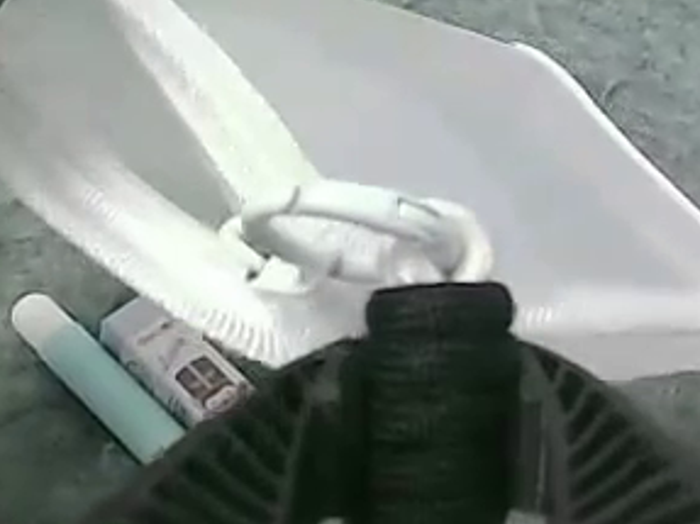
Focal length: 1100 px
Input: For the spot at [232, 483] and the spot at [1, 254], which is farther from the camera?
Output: The spot at [1, 254] is more distant.
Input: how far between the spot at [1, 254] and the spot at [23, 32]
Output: ~12.1 cm
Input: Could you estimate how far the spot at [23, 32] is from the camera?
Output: 19.1 cm.
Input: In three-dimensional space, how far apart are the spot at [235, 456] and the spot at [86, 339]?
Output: Somewhere around 18.5 cm.
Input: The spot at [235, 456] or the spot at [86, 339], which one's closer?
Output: The spot at [235, 456] is in front.
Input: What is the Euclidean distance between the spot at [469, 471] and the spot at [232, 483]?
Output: Close to 3.4 cm.
